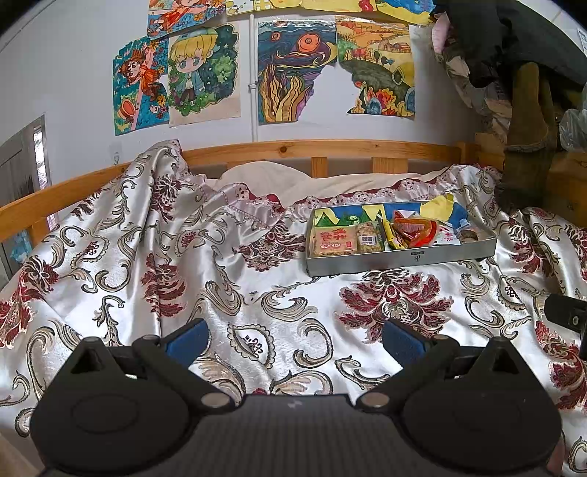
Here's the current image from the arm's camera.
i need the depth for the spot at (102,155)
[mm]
813 mm
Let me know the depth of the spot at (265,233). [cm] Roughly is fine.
58 cm
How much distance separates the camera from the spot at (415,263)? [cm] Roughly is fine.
42 cm
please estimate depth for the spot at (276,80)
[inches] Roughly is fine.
29 in
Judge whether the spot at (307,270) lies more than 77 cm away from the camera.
no
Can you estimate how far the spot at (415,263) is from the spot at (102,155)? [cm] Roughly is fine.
111 cm
